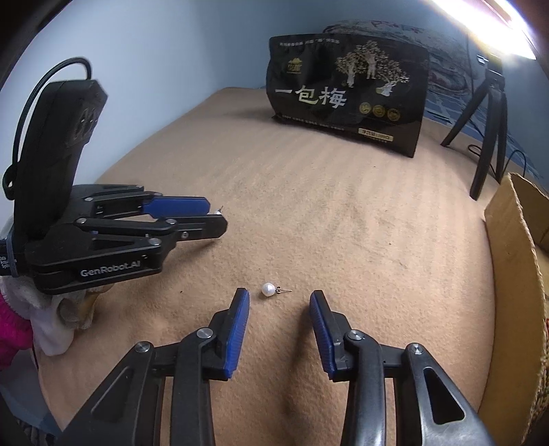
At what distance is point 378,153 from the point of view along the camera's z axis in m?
0.227

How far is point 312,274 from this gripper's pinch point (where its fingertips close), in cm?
2.9

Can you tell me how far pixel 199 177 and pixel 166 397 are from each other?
0.226 meters

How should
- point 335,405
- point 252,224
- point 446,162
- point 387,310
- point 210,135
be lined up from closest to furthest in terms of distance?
point 335,405
point 387,310
point 252,224
point 446,162
point 210,135

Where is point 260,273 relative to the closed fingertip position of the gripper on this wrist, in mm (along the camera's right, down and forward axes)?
(-12, -11, 19)

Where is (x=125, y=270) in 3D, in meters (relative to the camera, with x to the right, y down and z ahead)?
(-0.072, 0.015, 0.081)

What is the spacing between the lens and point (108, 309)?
0.142m

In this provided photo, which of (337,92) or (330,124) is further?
(330,124)

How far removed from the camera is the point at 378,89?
19.0 cm

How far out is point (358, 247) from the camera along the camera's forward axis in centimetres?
15.0

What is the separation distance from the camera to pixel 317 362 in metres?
0.106

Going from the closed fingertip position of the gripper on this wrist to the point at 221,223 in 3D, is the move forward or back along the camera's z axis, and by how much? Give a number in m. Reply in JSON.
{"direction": "forward", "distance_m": 0.030}

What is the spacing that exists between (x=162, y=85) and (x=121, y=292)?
1.524 ft

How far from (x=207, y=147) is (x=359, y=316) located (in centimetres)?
29.1

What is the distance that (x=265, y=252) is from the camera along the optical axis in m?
0.159

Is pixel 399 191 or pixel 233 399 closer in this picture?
pixel 233 399

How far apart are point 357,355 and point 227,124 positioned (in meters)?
0.381

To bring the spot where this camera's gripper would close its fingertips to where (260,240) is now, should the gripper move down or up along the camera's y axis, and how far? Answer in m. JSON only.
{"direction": "up", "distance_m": 0.035}

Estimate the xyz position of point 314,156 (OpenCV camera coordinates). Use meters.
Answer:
(0.044, -0.096, 0.232)

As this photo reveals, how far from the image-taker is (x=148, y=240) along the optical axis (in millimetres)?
94

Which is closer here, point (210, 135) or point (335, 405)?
point (335, 405)

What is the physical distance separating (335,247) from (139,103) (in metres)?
0.493

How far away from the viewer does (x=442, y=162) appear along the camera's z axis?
0.210 meters

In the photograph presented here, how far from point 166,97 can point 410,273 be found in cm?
56.4

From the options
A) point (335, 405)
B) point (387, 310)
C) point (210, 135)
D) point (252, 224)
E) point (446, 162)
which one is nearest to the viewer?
point (335, 405)

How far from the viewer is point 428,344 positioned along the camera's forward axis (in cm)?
9.7

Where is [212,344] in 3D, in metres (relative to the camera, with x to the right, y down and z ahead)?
(-0.024, 0.040, 0.070)
